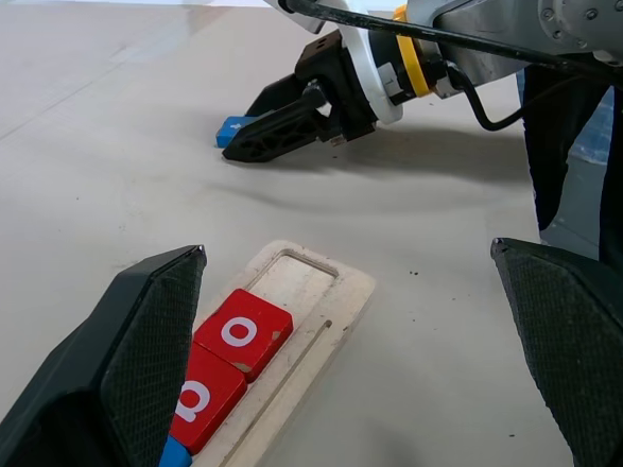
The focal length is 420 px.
### How far is point (x=134, y=287) from where the picture was taken?
approximately 2.9 inches

### Looking at this photo, what's the depth of point (x=79, y=138)?
approximately 12.2 inches

### Is it point (x=591, y=450) or point (x=132, y=85) that's farther from the camera?
point (x=132, y=85)

### Which sits closer to the camera, point (x=416, y=401) or point (x=457, y=67), in this frame?
point (x=416, y=401)

### Estimate how far from the lens point (x=232, y=265) is.
approximately 8.2 inches

### How far is point (x=416, y=401) from point (x=79, y=138)?
approximately 11.6 inches

